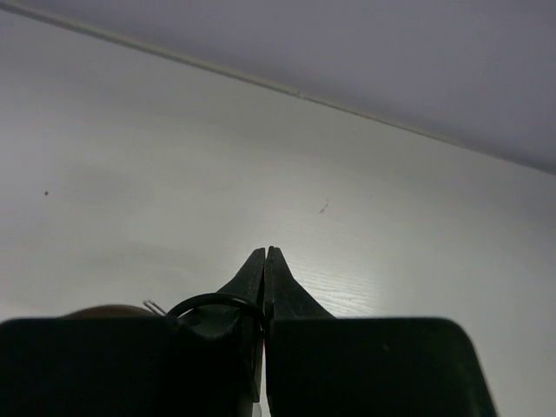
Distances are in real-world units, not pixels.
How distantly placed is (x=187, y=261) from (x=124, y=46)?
37.9 centimetres

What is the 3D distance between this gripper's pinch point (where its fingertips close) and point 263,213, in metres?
0.34

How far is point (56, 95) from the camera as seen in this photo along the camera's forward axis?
0.50 metres

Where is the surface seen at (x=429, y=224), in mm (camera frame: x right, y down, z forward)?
(229, 21, 522)

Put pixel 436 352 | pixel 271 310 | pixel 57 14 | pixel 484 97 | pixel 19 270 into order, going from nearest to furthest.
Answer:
pixel 436 352 → pixel 271 310 → pixel 19 270 → pixel 484 97 → pixel 57 14

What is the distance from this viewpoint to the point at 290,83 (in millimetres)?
579

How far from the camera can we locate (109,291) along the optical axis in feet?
1.35

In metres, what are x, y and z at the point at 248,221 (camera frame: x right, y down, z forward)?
(-0.044, 0.014, 0.477)

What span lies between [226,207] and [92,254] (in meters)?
0.18

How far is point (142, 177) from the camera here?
1.559 ft

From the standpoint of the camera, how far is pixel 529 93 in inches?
19.22

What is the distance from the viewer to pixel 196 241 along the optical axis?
454 millimetres

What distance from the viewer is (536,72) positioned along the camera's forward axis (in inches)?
18.02

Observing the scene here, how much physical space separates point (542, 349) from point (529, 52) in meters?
0.40

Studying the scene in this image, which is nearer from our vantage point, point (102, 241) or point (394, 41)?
point (102, 241)

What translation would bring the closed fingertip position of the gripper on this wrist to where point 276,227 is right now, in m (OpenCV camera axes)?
(0.001, 0.003, 0.331)

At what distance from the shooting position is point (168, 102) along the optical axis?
1.736ft

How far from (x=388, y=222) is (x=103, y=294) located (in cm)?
39.7

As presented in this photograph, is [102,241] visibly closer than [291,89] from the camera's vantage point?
Yes

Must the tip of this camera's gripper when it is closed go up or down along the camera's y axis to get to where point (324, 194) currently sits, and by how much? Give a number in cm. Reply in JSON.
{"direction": "up", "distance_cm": 4.4}

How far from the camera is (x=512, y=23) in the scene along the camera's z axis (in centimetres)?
40.9

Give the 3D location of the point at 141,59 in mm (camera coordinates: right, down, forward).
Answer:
(-224, -245, 552)

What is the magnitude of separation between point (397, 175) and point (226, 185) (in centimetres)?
27.1

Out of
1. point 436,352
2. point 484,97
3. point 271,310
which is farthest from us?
point 484,97

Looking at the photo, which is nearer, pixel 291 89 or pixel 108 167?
pixel 108 167

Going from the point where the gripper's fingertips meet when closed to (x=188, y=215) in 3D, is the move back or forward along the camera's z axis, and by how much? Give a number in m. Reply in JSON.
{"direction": "forward", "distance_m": 0.316}

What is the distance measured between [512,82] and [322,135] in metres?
0.28
